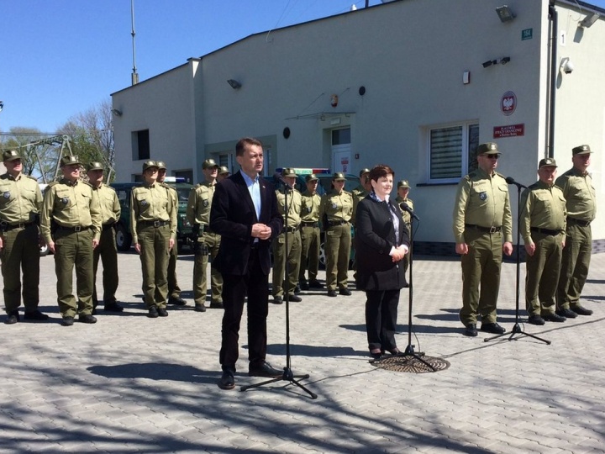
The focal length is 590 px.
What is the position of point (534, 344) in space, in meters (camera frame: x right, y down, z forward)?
(2.48, 1.25, 6.16)

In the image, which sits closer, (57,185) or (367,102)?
(57,185)

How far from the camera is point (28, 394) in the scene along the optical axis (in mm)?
4813

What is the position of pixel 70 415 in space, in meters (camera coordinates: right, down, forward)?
(-1.68, 1.36, 4.33)

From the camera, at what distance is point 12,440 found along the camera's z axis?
153 inches

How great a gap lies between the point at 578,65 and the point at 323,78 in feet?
23.4

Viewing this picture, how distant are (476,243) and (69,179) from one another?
5057 millimetres

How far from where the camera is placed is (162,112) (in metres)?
24.6

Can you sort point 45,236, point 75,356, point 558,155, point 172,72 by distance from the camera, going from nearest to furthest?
point 75,356
point 45,236
point 558,155
point 172,72

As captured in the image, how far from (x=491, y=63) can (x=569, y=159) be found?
2.77 metres

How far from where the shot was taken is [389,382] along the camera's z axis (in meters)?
4.98

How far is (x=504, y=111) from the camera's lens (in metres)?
13.0

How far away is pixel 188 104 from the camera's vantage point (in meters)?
23.0

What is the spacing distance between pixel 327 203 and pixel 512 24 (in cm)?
666

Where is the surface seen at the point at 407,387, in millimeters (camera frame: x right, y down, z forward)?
(877, 1329, 4844)

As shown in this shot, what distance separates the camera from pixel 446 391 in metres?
4.72

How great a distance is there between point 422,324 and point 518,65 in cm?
798

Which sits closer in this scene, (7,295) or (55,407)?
(55,407)

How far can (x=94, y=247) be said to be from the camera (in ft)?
25.4

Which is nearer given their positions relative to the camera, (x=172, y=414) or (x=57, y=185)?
(x=172, y=414)

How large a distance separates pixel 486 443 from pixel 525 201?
3.98 metres

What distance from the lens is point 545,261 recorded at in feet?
23.5

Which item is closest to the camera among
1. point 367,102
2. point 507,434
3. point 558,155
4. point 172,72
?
point 507,434
